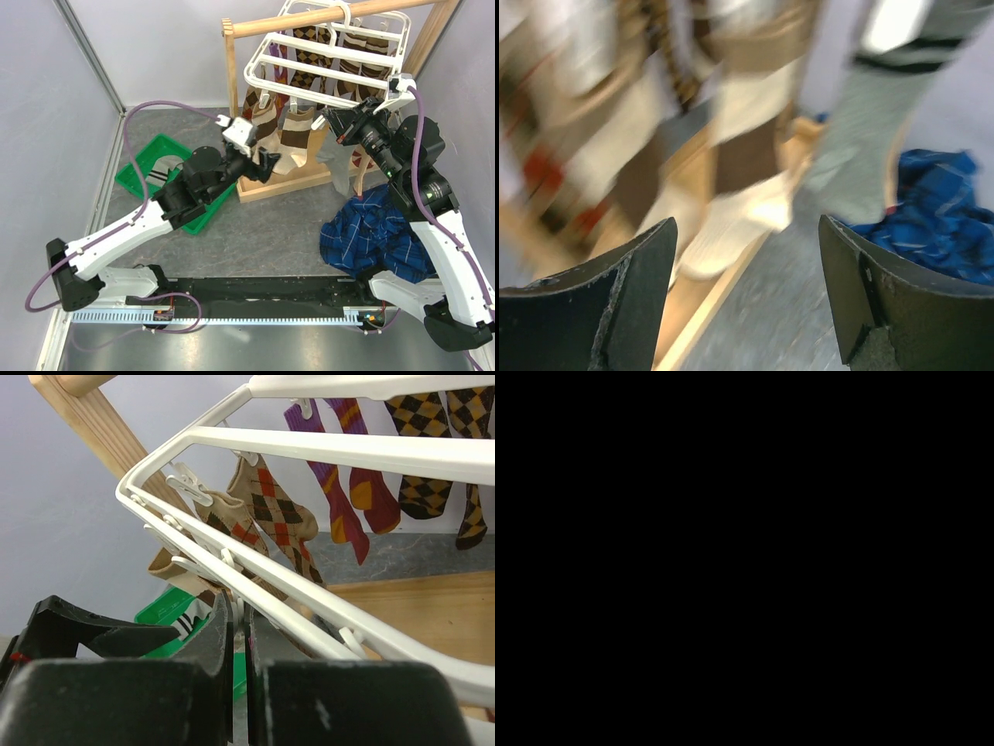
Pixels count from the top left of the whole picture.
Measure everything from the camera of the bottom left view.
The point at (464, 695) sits 8.7 centimetres from the camera.
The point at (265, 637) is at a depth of 9.3 centimetres.
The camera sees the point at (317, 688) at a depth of 3.3 centimetres.
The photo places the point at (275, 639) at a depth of 9.2 centimetres.
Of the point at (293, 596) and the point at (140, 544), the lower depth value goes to the point at (293, 596).
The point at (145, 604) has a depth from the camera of 99.4 centimetres.
